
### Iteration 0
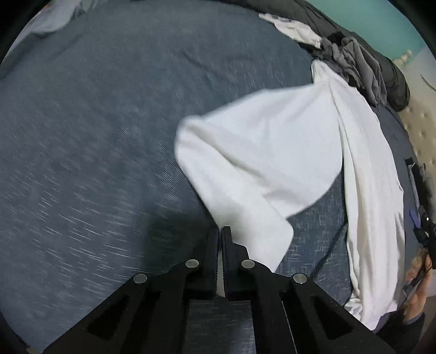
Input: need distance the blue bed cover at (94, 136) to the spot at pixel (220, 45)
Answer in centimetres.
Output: ~23.3 centimeters
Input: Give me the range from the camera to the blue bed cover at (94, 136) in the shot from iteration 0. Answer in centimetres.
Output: ~11.6 centimeters
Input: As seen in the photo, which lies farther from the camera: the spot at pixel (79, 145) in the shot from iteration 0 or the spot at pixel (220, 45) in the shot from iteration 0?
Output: the spot at pixel (220, 45) in the shot from iteration 0

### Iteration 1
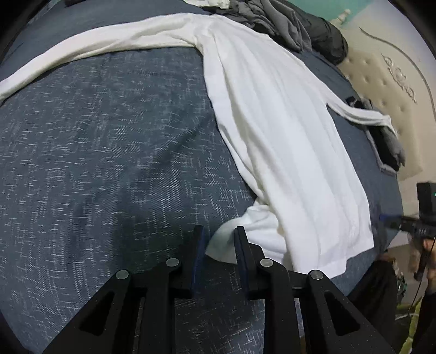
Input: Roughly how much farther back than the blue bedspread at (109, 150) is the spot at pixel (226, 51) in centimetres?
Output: ~9.3 centimeters
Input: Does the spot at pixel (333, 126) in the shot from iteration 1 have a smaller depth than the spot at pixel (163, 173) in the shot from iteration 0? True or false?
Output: false
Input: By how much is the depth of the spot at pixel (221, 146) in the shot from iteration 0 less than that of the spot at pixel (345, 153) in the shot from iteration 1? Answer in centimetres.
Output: 9.8 centimeters

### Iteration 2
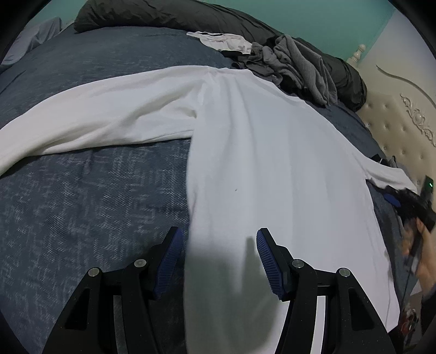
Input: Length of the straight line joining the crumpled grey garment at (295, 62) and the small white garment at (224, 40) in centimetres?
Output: ~26.6 centimeters
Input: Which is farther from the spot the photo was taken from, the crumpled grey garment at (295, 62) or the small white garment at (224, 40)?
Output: the small white garment
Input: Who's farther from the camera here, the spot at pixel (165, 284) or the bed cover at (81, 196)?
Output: the bed cover at (81, 196)
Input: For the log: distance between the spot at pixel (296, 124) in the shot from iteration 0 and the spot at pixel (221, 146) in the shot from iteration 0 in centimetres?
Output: ~10.7 centimeters
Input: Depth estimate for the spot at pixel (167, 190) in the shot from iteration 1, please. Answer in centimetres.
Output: ~11.3 centimeters

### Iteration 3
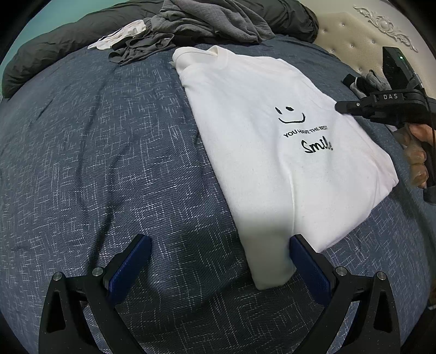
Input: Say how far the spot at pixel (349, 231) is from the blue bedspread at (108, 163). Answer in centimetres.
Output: ~19.5 centimeters
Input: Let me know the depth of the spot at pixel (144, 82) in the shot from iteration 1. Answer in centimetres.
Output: ~14.3 centimeters
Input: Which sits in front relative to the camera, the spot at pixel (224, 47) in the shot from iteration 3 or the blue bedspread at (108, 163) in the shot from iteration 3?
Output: the blue bedspread at (108, 163) in the shot from iteration 3
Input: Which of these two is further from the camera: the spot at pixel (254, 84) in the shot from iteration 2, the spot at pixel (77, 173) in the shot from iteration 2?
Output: the spot at pixel (254, 84) in the shot from iteration 2
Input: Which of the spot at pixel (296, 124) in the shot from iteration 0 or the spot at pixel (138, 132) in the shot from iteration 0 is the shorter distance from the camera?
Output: the spot at pixel (138, 132) in the shot from iteration 0
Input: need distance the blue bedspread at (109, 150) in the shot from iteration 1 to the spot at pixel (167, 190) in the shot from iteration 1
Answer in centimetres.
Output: ~5.8 centimeters
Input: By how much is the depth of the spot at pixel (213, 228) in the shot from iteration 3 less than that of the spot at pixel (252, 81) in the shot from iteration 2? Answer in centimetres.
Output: 18.2 centimeters
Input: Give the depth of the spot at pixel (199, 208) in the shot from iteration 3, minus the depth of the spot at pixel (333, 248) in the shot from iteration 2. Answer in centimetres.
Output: -2.7 centimeters
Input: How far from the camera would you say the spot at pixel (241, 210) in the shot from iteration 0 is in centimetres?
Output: ~12.9 centimeters
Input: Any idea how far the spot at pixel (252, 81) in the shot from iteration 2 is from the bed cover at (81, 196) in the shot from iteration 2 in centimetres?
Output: ~33.7 centimeters
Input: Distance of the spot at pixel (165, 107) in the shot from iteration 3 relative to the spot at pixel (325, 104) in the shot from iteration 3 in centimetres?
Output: ~18.2 centimeters
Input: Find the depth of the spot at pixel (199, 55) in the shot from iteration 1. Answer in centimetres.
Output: ~18.8 centimeters
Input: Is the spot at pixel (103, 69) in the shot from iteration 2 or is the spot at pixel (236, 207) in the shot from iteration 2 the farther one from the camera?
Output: the spot at pixel (103, 69) in the shot from iteration 2
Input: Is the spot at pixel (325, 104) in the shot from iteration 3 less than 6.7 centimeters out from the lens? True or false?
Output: false
